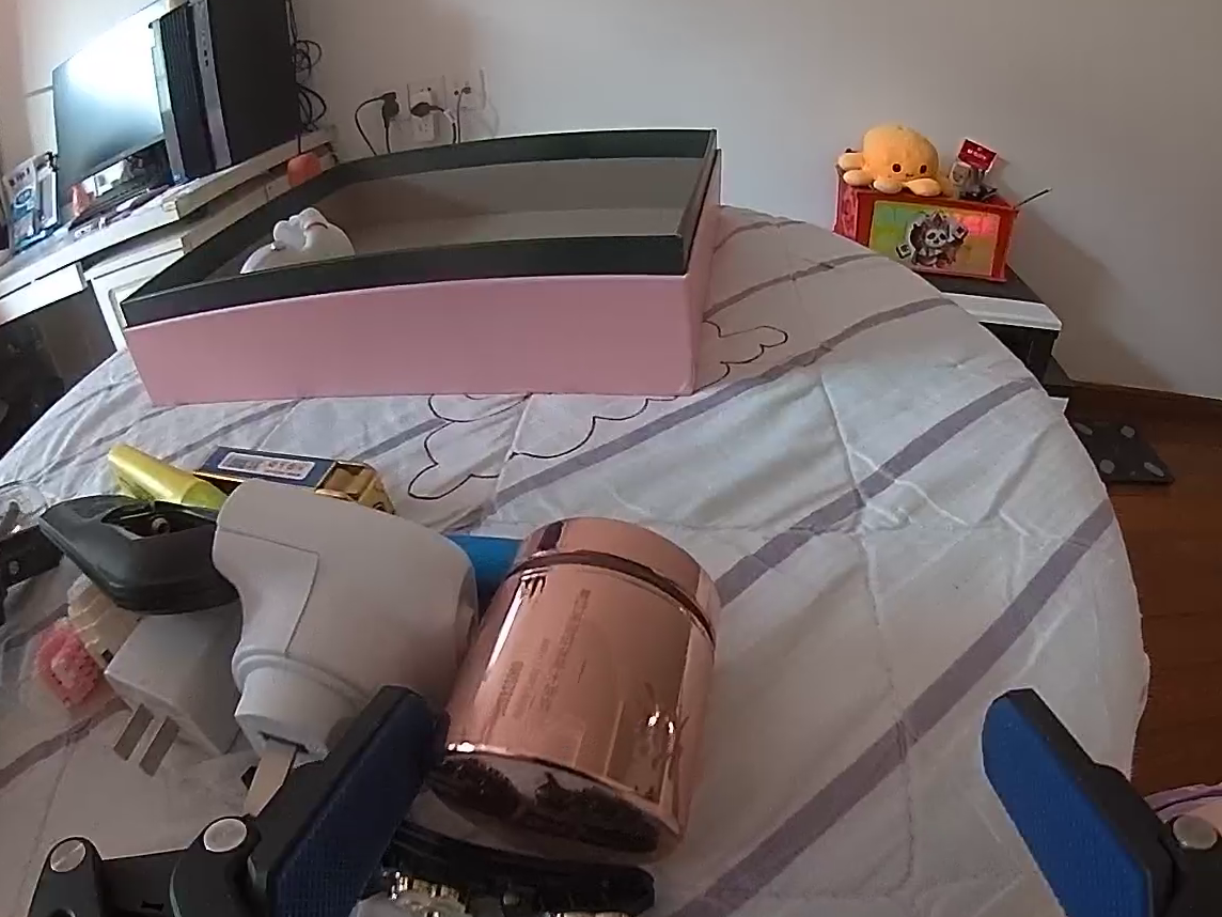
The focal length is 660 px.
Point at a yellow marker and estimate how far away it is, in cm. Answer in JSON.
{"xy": [149, 478], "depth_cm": 16.9}
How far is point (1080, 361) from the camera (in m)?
1.484
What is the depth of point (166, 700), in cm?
11.0
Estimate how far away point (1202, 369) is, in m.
1.457
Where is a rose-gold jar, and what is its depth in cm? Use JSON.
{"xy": [582, 685], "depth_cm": 9.9}
